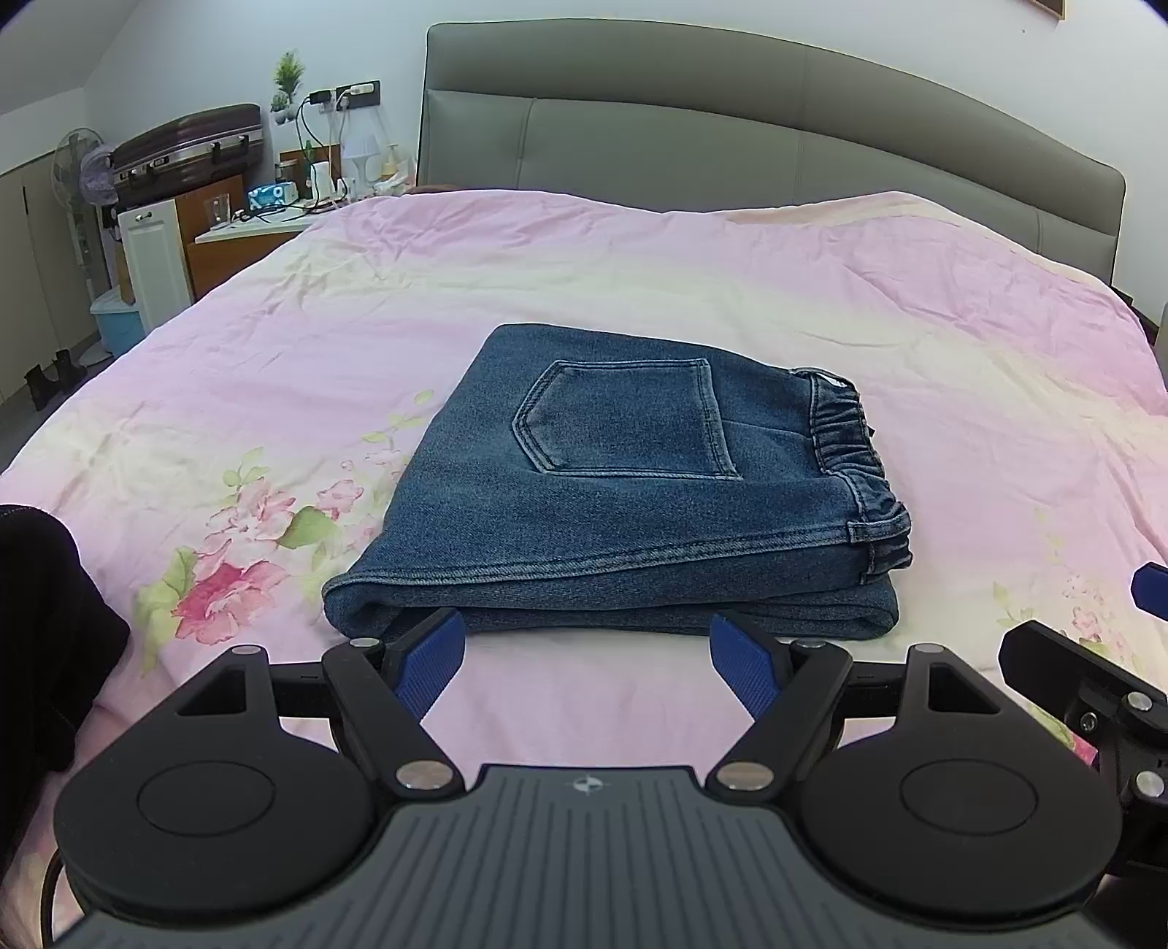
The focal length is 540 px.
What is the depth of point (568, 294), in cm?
64.2
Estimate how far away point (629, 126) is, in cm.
106.6
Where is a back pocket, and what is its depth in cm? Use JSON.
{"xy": [628, 419], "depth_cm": 36.5}
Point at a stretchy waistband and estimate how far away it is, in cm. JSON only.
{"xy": [868, 467], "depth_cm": 33.8}
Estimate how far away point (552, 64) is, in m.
1.049
